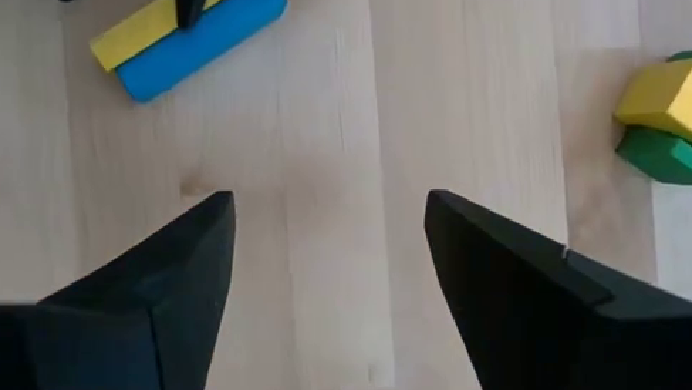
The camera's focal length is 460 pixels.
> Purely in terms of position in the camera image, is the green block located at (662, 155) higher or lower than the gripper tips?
higher
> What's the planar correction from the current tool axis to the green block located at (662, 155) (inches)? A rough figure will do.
right by 6 and down by 1
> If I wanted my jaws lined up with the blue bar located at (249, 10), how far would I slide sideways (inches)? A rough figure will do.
left by 1
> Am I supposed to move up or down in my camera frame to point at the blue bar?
up
